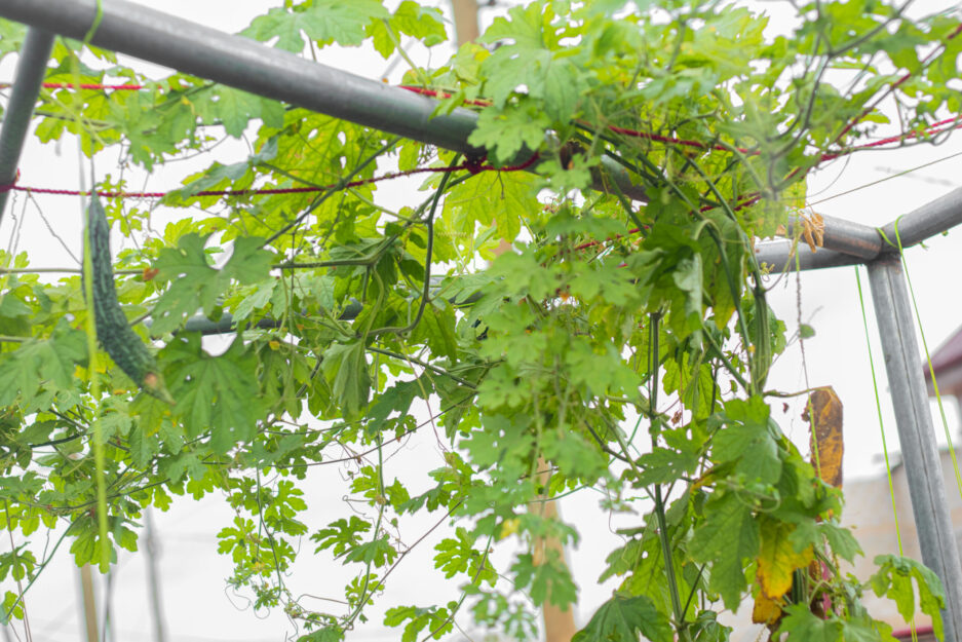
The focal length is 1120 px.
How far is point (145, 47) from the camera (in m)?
1.184
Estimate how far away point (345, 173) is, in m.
1.517
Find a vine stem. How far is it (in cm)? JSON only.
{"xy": [657, 488], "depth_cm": 146.0}
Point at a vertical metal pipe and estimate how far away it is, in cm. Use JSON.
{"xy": [918, 435], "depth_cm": 209.4}
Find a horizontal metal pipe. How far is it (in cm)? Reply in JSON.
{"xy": [803, 258], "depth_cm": 214.2}
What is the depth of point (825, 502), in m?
1.333
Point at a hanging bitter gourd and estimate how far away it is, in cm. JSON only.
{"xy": [114, 315], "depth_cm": 129.8}
